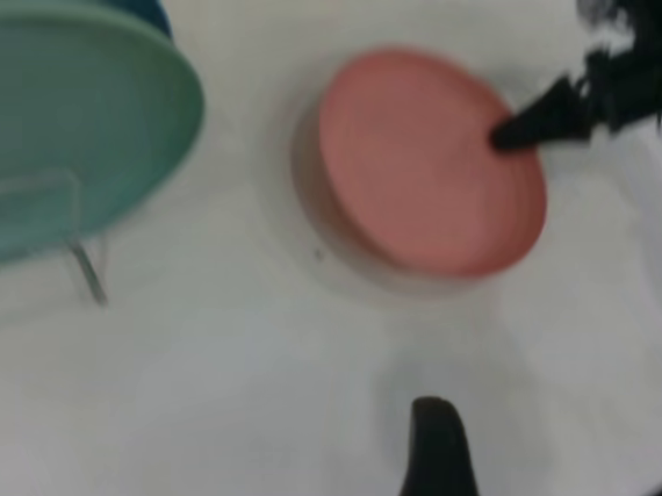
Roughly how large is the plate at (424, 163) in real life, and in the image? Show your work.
Actual span ≈ 18.8 cm
Opposite edges: (356, 57), (499, 269)
Apparent span = √((499 − 356)² + (269 − 57)²) = 256 px
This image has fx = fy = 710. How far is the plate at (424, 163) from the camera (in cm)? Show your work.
Depth = focal length × actual span / apparent span = 710 × 18.8 / 256 = 52.1 cm
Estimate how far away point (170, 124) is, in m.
0.37
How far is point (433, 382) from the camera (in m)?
0.51
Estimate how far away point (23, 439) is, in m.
0.39
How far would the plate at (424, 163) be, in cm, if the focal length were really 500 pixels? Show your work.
Depth = focal length × actual span / apparent span = 500 × 18.8 / 256 = 36.7 cm
